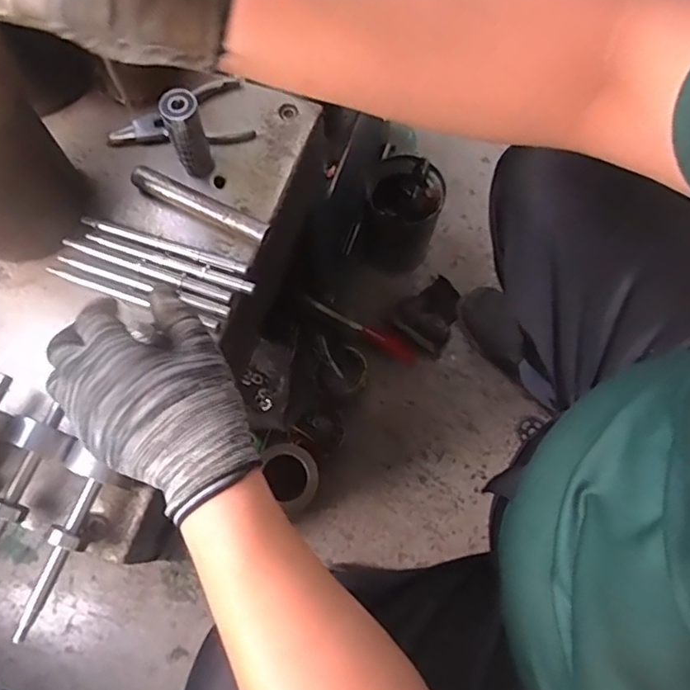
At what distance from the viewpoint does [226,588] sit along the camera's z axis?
355mm

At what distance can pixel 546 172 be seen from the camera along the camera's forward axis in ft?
1.592

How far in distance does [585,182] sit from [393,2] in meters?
0.223

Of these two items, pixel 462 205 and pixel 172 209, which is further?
pixel 462 205

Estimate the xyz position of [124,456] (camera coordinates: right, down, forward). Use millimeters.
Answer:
(-142, 72, 377)

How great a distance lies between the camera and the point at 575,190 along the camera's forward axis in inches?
19.10

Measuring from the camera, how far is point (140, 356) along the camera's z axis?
368 mm

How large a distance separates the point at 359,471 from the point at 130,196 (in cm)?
52.9

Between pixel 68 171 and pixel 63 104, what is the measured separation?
0.118 m

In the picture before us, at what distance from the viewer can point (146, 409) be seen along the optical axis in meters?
0.366

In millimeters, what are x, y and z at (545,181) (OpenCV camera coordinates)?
(167, -136, 492)

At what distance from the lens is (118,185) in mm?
553

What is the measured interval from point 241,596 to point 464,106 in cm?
33.4

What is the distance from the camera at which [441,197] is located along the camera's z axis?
2.839 feet

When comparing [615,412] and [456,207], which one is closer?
[615,412]

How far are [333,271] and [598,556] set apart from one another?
2.317ft

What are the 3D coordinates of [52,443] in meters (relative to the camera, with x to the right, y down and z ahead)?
(-0.217, 0.073, 0.431)

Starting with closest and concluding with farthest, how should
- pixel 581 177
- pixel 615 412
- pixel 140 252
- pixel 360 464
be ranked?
pixel 615 412 → pixel 581 177 → pixel 140 252 → pixel 360 464

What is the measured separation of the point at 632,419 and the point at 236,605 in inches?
11.13

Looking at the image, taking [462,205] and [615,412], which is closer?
[615,412]

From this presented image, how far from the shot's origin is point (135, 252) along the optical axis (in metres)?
0.522

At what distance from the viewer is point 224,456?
369mm

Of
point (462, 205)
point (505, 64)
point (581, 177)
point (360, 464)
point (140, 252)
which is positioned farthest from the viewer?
point (462, 205)
